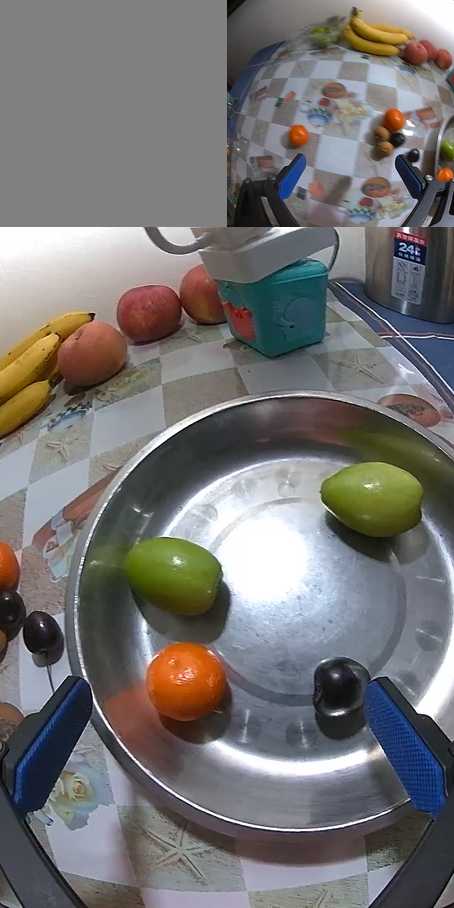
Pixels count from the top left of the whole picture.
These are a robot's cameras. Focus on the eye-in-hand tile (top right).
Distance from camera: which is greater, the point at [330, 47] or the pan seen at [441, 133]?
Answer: the point at [330, 47]
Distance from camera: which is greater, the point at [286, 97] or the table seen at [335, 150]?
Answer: the point at [286, 97]
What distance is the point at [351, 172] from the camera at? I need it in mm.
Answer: 157 millimetres
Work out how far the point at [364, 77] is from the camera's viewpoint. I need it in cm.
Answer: 22.5 centimetres
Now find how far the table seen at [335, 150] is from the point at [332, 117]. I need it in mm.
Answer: 59 millimetres
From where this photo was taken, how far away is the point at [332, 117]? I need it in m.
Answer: 0.199 metres
